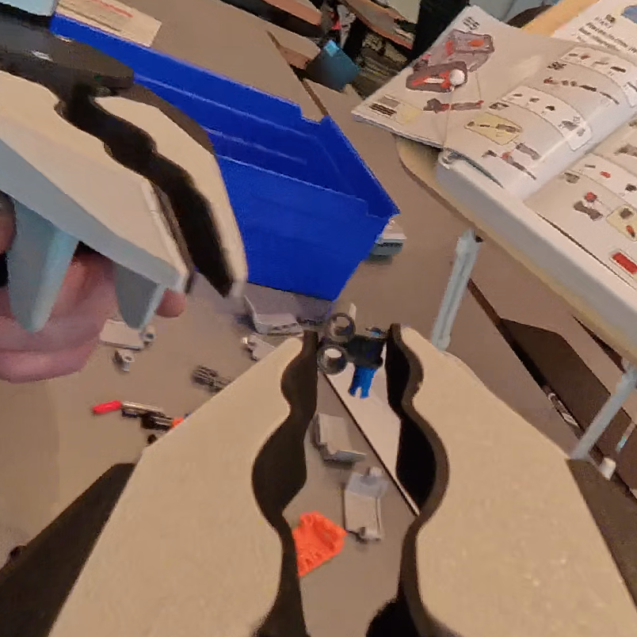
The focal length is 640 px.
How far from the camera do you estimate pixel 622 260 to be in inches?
13.71

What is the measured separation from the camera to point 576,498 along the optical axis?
0.273ft

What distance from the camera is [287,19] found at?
6.701ft

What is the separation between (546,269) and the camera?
0.372m

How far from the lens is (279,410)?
0.341ft

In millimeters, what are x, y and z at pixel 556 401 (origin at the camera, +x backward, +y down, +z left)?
(-611, 84, -237)

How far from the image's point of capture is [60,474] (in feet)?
1.047

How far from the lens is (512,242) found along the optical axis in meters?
0.386

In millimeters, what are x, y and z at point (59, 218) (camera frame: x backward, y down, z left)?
(-155, -22, 59)

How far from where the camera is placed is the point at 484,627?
0.214ft

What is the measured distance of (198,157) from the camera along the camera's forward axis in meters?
0.196
